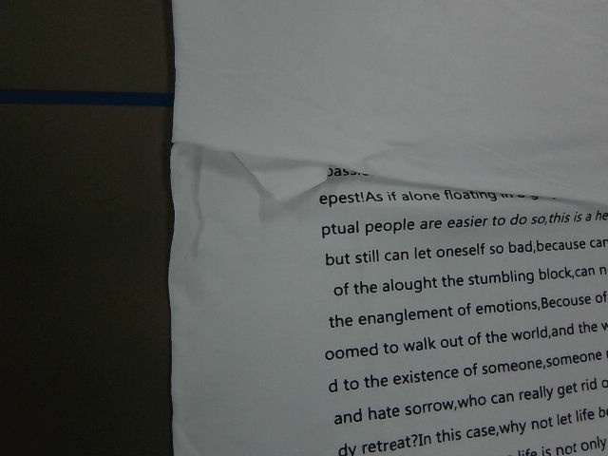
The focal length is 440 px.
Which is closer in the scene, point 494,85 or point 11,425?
point 11,425

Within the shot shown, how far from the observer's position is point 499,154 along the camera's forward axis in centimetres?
35.3

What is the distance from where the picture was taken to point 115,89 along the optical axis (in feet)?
1.013

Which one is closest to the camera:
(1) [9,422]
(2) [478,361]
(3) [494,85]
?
(1) [9,422]

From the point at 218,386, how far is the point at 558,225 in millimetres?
289

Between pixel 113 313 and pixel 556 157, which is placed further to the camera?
pixel 556 157

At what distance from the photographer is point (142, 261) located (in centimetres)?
30.2

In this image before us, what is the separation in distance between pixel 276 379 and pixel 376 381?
72 mm

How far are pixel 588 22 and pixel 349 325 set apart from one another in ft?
1.097

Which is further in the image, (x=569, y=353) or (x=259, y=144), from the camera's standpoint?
(x=569, y=353)

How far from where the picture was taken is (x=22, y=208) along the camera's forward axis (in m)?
0.292

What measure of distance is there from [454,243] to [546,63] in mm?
177

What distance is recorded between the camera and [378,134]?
0.337 metres

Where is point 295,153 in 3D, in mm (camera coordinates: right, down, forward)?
(-6, -57, 325)

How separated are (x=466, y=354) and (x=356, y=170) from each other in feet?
0.528

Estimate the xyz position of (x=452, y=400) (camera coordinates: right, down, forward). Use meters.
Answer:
(0.109, 0.125, 0.326)

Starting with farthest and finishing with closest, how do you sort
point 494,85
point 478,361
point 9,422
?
point 494,85 > point 478,361 > point 9,422

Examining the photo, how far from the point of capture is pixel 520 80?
363mm

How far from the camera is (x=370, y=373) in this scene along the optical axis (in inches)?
12.52

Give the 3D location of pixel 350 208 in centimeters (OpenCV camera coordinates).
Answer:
(3.4, -1.6, 32.7)

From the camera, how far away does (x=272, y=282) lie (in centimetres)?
31.4

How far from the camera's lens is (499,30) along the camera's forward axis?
36.5cm

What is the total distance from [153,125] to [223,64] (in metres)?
0.068
